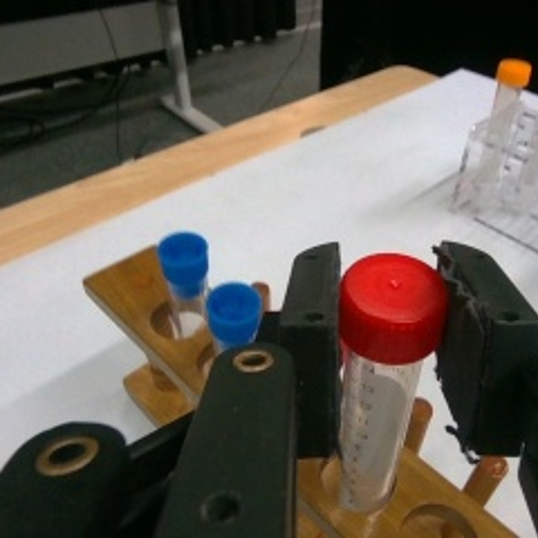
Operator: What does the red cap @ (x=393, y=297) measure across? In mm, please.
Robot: The breadth of the red cap @ (x=393, y=297) is about 19 mm.
